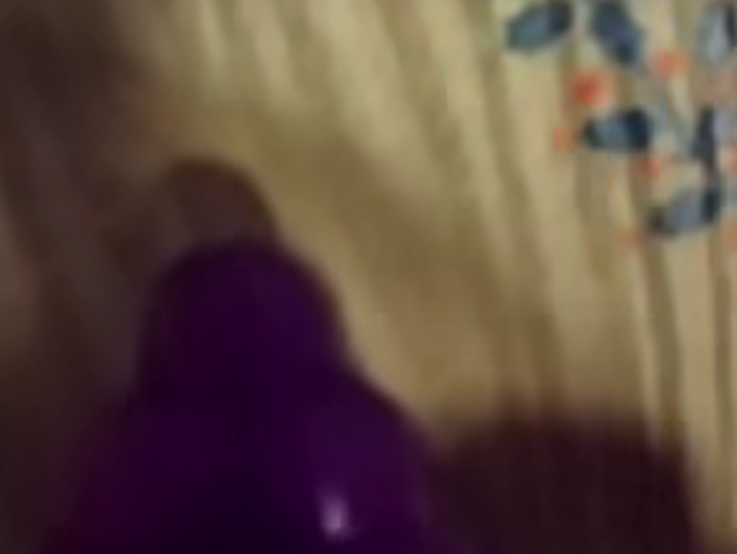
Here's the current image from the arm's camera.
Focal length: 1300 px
**Question:** Find the distance between the surface at column 35, row 161 and the camera.
Options: 0.15 meters | 0.31 meters
**Answer:** 0.15 meters

**Question:** Where along the depth axis is the surface at column 621, row 85, counting from the camera?
Options: 0.23 meters | 0.36 meters | 0.15 meters | 0.55 meters
**Answer:** 0.15 meters

**Question:** What distance separates the surface at column 611, row 105 from the camera?
Options: 0.05 meters | 0.03 meters | 0.09 meters | 0.15 meters
**Answer:** 0.15 meters

**Question:** I need to know if the surface at column 291, row 58 is closer than 0.08 meters to the camera.
Options: Yes | No
**Answer:** No

**Question:** distance from the surface at column 348, row 58 to the surface at column 611, row 105?
Options: 0.05 meters | 0.03 meters
**Answer:** 0.03 meters

